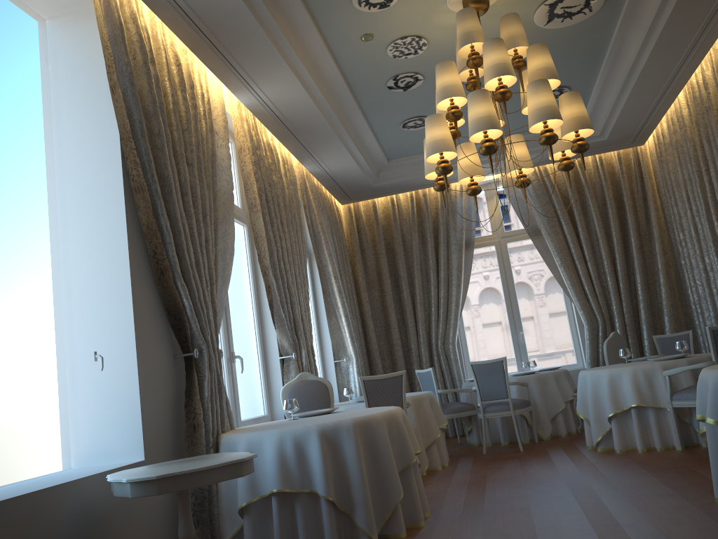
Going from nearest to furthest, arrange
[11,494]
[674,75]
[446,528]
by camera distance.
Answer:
[11,494] < [446,528] < [674,75]

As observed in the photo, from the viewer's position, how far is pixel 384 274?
33.9 ft

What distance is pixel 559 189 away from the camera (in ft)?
33.4

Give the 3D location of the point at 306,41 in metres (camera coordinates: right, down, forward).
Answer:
(-0.49, -2.15, 5.87)

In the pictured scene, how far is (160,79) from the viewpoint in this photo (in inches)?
199

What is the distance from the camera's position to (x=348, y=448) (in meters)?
4.17

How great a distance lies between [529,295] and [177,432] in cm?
1339

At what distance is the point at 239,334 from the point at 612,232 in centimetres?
608

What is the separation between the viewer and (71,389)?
13.8ft

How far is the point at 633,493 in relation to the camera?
4.51 metres

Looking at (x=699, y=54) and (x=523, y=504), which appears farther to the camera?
(x=699, y=54)

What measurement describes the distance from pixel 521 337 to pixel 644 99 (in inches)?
161

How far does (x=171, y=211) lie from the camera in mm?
4604

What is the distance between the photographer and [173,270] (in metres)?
4.50

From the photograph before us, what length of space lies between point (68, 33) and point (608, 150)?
8013 millimetres

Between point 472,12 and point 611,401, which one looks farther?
point 611,401

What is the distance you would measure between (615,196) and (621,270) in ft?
4.12

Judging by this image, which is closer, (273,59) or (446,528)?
(446,528)

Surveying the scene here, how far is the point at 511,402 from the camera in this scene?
7429mm

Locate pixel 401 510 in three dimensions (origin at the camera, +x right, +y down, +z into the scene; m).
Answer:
(0.29, 1.65, 4.26)

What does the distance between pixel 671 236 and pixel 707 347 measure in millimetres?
1818

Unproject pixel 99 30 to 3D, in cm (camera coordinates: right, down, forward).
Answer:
(-180, -166, 433)

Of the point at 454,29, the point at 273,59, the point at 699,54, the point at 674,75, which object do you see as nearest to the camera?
the point at 273,59
